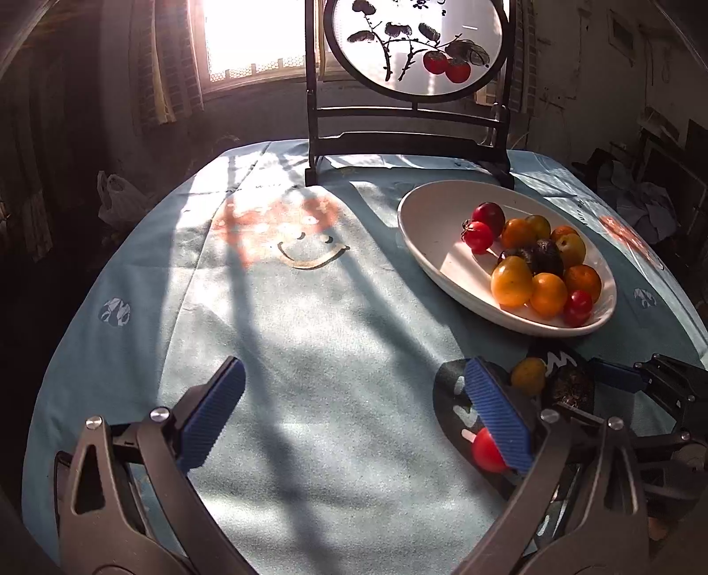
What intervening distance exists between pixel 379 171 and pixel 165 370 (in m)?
0.396

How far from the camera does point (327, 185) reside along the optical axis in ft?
1.235

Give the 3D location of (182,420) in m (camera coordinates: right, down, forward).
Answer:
(-0.053, 0.043, 0.064)

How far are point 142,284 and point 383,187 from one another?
0.325 m

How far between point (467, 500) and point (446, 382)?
82 millimetres

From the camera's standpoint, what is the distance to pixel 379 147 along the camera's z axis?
1.409 feet

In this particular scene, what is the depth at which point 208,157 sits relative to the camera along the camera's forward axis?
85.4cm

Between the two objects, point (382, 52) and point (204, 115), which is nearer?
point (382, 52)

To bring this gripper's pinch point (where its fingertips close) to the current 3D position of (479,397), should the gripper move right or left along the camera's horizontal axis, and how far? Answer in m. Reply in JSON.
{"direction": "right", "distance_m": 0.051}

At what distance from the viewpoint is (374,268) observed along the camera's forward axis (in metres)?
0.249

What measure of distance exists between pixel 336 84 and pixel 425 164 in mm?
653

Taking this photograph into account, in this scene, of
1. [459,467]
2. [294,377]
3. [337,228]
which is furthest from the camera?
[337,228]

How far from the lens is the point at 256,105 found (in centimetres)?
85.4

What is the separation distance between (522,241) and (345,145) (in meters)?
0.328

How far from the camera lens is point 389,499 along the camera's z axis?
113mm

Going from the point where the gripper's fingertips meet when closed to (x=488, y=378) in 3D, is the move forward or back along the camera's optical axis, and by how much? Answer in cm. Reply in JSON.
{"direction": "back", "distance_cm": 4.0}

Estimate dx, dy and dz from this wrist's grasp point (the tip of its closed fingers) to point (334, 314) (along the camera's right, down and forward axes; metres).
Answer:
(-0.015, -0.008, 0.080)

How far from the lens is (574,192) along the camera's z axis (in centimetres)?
39.7

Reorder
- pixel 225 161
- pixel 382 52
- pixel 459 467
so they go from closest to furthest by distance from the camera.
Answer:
1. pixel 459 467
2. pixel 382 52
3. pixel 225 161

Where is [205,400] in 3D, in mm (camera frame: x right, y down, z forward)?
(-51, 41, 77)

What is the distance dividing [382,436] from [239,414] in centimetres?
9.1

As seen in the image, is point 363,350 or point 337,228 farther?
point 337,228

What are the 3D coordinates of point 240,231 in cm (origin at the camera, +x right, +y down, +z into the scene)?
(-12.8, -5.5, 28.4)

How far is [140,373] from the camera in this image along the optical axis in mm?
158

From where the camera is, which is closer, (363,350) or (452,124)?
(363,350)

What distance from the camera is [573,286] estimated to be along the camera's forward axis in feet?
0.619

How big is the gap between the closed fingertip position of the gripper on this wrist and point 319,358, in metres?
0.060
